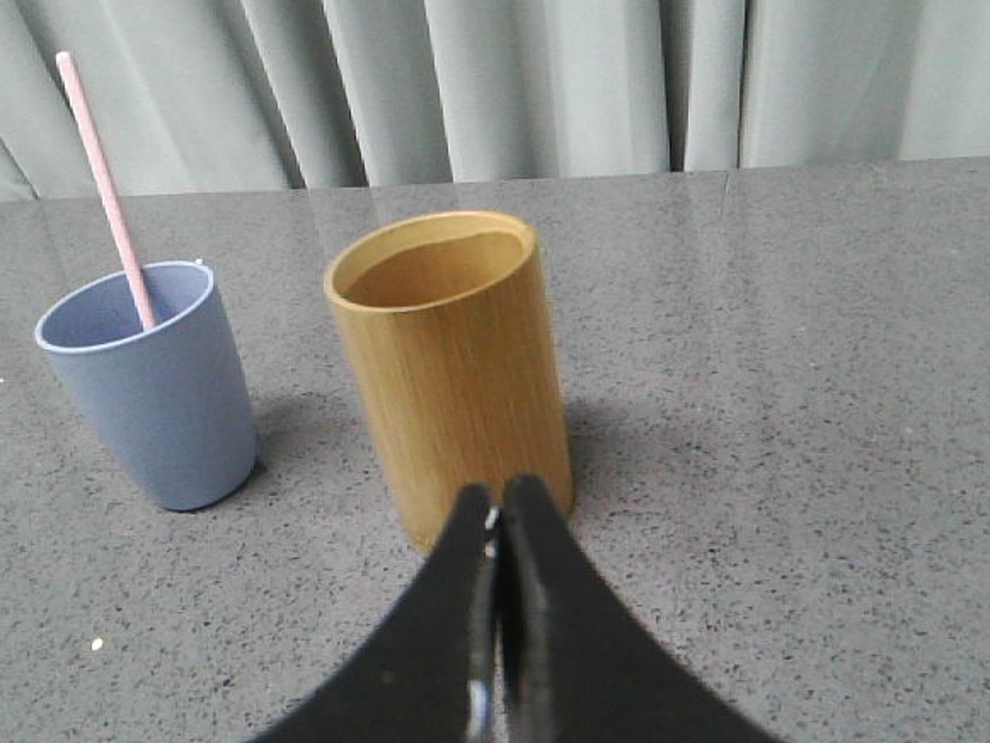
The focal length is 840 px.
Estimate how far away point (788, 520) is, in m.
0.35
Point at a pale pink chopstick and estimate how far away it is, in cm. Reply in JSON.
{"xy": [67, 69], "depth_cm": 39.2}
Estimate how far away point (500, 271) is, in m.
0.35
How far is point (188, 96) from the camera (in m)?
0.75
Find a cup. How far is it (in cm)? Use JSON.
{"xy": [161, 392], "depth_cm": 36.5}
